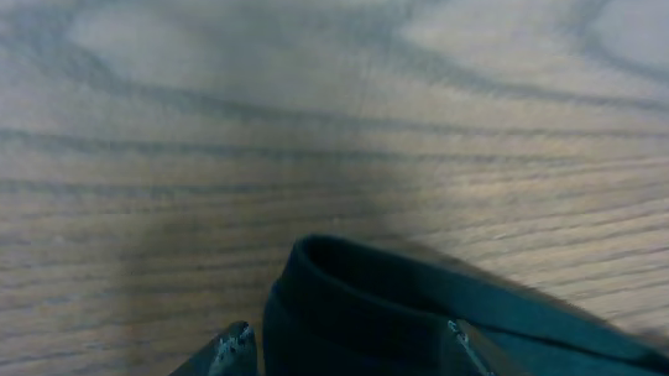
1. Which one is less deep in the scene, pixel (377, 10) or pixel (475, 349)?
Pixel (475, 349)
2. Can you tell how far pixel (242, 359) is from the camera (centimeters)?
Around 8 cm
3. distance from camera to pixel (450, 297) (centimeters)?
Around 13 cm
